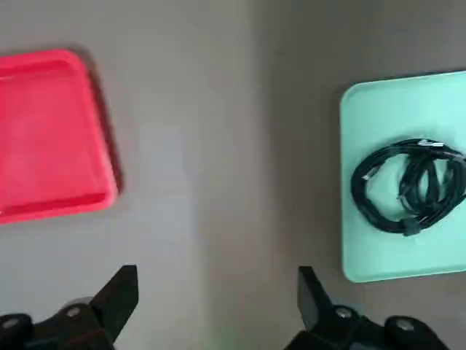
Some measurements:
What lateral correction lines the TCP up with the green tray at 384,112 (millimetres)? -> right by 259 mm
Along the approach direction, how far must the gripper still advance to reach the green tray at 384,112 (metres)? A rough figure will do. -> 0.35 m
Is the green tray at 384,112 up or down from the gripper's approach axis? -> up
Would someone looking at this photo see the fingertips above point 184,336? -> yes
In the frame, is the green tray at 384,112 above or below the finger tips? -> above
